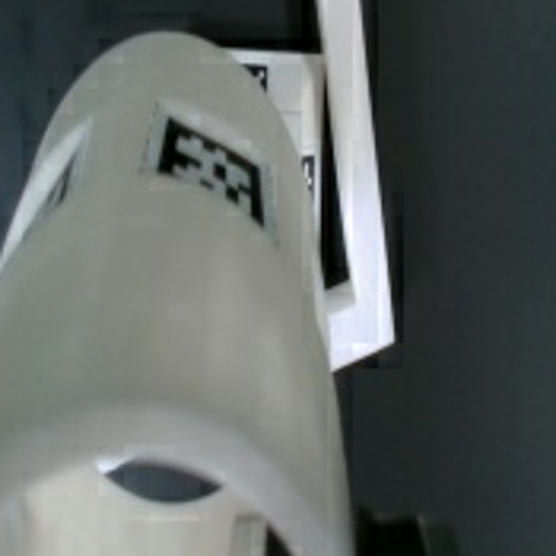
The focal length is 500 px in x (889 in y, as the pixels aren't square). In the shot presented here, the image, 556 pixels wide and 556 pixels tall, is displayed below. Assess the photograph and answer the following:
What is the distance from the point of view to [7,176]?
1.024 feet

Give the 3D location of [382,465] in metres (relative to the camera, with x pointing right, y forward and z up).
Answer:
(0.073, 0.343, -0.073)

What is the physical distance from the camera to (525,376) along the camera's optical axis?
337 millimetres

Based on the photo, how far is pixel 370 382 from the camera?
0.334 meters

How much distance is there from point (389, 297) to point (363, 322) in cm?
1.7

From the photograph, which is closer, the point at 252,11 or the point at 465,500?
the point at 252,11

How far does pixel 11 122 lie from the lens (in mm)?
308

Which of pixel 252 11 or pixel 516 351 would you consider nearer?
pixel 252 11

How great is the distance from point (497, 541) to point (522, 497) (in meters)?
0.025

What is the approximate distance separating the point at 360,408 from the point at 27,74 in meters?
0.236

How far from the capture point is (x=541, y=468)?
346 mm

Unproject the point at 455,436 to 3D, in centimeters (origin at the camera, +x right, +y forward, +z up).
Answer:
(12.3, 34.1, -6.2)

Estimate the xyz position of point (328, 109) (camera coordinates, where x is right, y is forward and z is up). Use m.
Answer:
(0.031, 0.300, 0.057)

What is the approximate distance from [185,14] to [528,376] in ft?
0.858

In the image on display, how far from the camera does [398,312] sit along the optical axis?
1.077 feet

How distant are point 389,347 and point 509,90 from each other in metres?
0.119

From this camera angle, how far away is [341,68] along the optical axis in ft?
0.909

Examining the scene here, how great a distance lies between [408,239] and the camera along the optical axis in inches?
12.67

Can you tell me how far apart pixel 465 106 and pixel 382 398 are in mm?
119

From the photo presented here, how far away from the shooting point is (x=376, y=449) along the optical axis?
1.119ft

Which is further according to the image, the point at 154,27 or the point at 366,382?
the point at 366,382
